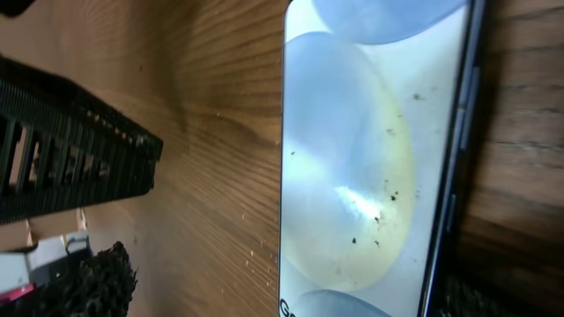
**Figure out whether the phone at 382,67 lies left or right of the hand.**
right

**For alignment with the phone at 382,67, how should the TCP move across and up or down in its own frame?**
32 millimetres to the right and 60 millimetres up

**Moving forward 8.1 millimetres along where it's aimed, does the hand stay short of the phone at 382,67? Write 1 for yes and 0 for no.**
1

